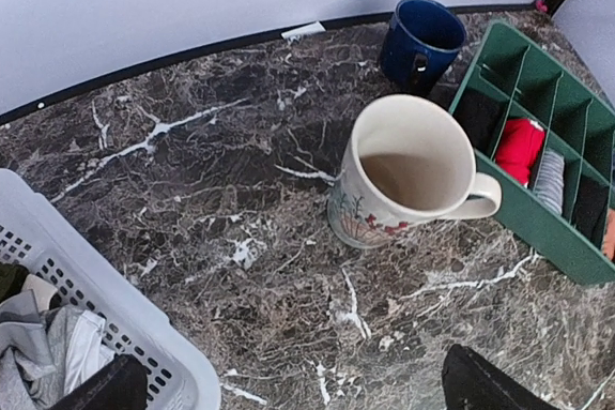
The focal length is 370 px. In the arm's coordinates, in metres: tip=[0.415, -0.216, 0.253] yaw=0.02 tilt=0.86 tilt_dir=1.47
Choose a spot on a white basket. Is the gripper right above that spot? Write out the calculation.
White basket: at (4, 221)
Where the gripper would land: (260, 353)
Error right in the image ≈ -0.235 m
Error up in the image ≈ 0.092 m
Image right, in the arm's axes = (cos(yaw), sin(yaw)) = (cos(0.02), sin(0.02)) = (1.000, 0.020)
Image up, in the arm's axes = (-sin(yaw), cos(yaw)) = (-0.020, 1.000)
Move = error right · image right + error up · image up = -0.235 · (1.000, 0.020) + 0.092 · (-0.020, 1.000) = (-0.237, 0.087) m
New position = tip + move = (0.415, -0.216) + (-0.237, 0.087) = (0.178, -0.129) m
Length of the move = √((-0.237)² + 0.087²) = 0.252 m
Lined up (within 0.02 m)? 0.252 ≥ 0.02, so no
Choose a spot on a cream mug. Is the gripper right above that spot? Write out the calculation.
Cream mug: at (409, 175)
Where the gripper would land: (260, 353)
Error right in the image ≈ 0.125 m
Error up in the image ≈ 0.144 m
Image right, in the arm's axes = (cos(yaw), sin(yaw)) = (cos(0.02), sin(0.02)) = (1.000, 0.020)
Image up, in the arm's axes = (-sin(yaw), cos(yaw)) = (-0.020, 1.000)
Move = error right · image right + error up · image up = 0.125 · (1.000, 0.020) + 0.144 · (-0.020, 1.000) = (0.122, 0.146) m
New position = tip + move = (0.415, -0.216) + (0.122, 0.146) = (0.537, -0.070) m
Length of the move = √(0.122² + 0.146²) = 0.190 m
Lined up (within 0.02 m)? 0.190 ≥ 0.02, so no
